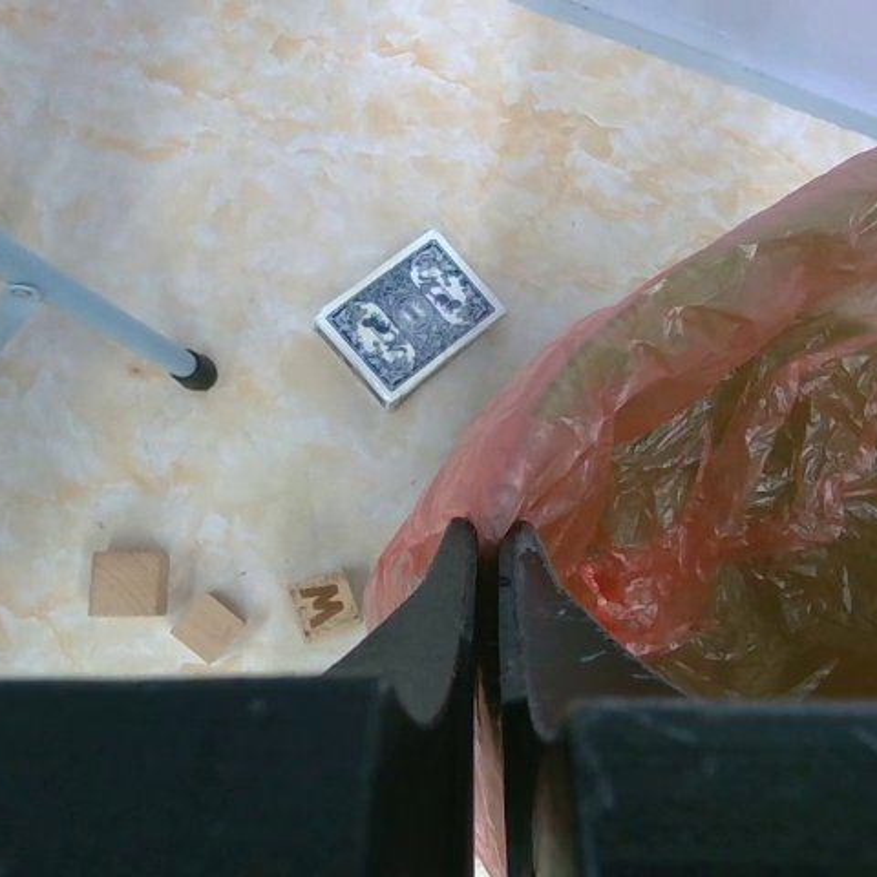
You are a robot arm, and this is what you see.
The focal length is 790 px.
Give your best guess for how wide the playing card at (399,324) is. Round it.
0.09 m
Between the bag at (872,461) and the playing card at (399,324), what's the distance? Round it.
0.26 m
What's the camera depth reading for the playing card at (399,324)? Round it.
0.44 m
